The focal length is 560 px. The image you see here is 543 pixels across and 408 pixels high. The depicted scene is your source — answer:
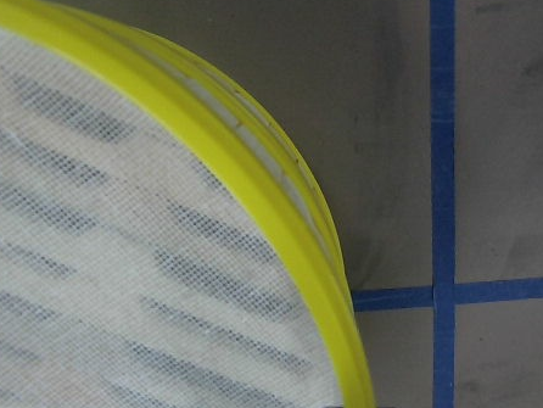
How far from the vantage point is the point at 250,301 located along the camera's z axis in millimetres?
156

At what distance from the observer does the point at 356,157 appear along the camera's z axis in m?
0.23

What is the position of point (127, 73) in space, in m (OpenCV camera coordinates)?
(-0.029, -0.027, 0.120)

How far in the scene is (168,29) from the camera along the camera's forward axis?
22.5 cm

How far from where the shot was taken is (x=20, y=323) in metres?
0.16

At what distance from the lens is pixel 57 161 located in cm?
15.0

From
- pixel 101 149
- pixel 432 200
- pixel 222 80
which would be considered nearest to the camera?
pixel 101 149

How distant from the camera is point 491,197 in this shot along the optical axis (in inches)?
9.25

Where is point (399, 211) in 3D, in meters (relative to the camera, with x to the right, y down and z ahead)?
(0.055, 0.003, 0.237)

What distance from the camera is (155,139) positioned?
144 millimetres

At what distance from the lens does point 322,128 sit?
23.1cm

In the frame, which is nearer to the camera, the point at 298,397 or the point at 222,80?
the point at 298,397

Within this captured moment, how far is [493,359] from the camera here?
25.0 cm

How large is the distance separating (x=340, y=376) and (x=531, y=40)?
0.541ft

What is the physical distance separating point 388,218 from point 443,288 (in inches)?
1.61

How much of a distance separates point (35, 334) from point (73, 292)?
0.02m

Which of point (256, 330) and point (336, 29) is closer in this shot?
point (256, 330)

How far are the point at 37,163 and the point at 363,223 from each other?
0.13 m

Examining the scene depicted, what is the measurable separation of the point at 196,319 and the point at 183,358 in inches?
0.51

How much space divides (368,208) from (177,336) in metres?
0.11

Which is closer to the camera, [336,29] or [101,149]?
[101,149]

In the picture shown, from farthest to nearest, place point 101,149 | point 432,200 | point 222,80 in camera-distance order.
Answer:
point 432,200, point 222,80, point 101,149

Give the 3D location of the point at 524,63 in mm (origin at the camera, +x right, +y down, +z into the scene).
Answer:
(102, -57, 223)
